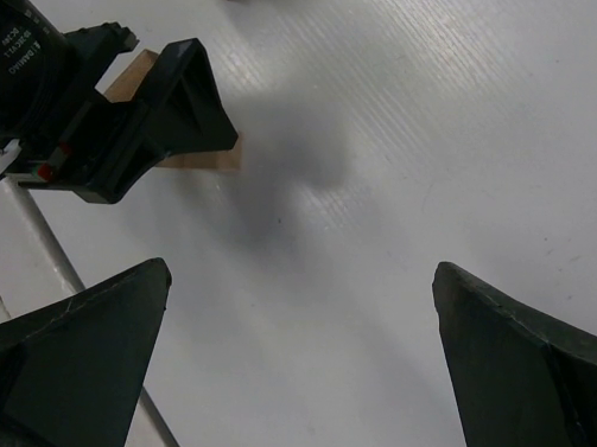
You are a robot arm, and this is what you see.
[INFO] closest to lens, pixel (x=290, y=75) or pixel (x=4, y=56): Pixel (x=4, y=56)
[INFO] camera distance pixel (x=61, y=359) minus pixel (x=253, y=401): -27 cm
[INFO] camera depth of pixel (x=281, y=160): 33 cm
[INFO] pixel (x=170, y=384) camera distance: 39 cm
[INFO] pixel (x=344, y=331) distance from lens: 33 cm
